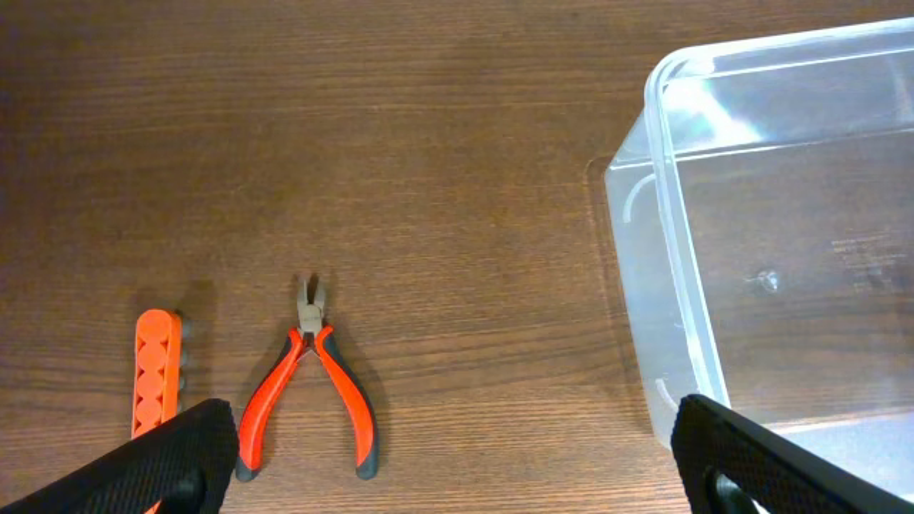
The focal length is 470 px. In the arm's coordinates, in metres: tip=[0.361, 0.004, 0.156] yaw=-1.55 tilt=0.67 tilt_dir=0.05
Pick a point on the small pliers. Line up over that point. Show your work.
Small pliers: pixel (312, 334)
Going straight down, the gripper lands at: (464, 382)
Error right in the picture ≈ -0.086 m
Error up in the picture ≈ 0.025 m
Picture right, in the arm's axes = (cos(yaw), sin(yaw)) = (cos(-1.55), sin(-1.55)) = (0.021, -1.000)
Picture up, in the arm's axes = (-sin(yaw), cos(yaw)) = (1.000, 0.021)
Move = error right * picture right + error up * picture up = -0.086 * (0.021, -1.000) + 0.025 * (1.000, 0.021) = (0.023, 0.087) m
Goal = tip + move = (0.361, 0.004) + (0.023, 0.087) = (0.384, 0.091) m
Length of the move = sqrt(0.023^2 + 0.087^2) = 0.090 m
Lined up already (within 0.02 m)? 0.090 >= 0.02, so no
